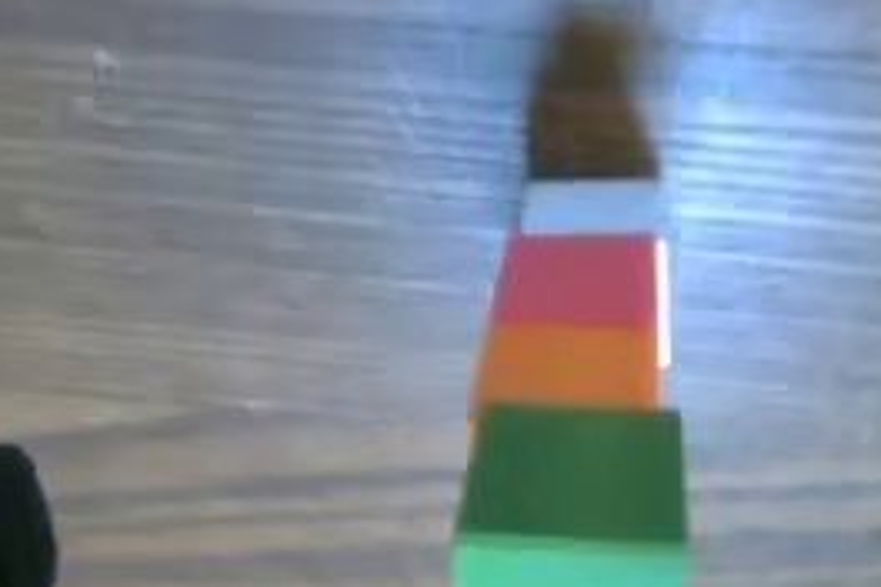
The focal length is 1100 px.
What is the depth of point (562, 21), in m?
0.200
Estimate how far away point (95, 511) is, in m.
0.252
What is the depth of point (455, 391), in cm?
23.4
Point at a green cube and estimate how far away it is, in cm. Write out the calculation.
Location: (568, 528)
Endpoints: (455, 559), (685, 568)
Size in pixels = √((685 - 455)² + (568 - 559)²) = 230 px
True size ≈ 2.6 cm
Distance from the camera = focal length × true size / size in pixels = 1100 × 2.6 / 230 = 12.4 cm
